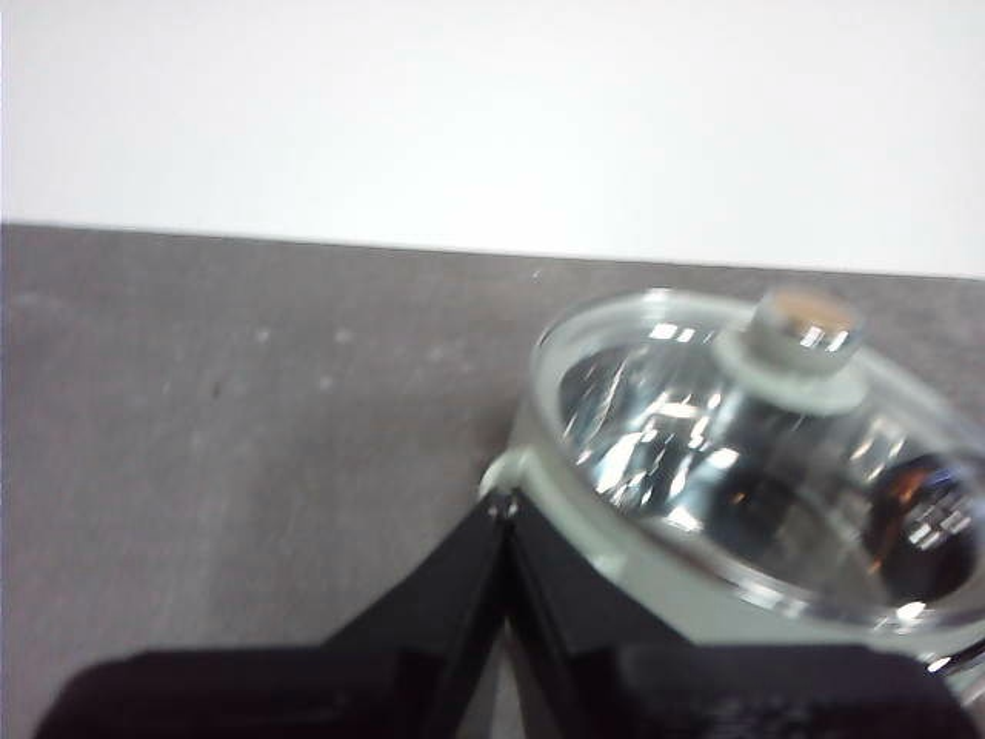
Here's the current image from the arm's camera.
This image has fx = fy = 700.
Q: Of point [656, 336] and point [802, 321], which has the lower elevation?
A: point [656, 336]
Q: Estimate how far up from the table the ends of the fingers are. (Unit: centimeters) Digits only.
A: 22.1
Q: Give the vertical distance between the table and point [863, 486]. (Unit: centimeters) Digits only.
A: 7.6
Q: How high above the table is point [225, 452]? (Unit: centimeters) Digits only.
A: 0.0
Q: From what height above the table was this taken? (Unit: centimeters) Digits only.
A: 31.4
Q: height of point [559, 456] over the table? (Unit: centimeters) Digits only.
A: 13.4
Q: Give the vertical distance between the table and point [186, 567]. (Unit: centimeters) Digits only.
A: 0.0
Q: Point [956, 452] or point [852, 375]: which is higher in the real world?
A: point [852, 375]
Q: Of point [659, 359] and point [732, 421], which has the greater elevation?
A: point [659, 359]
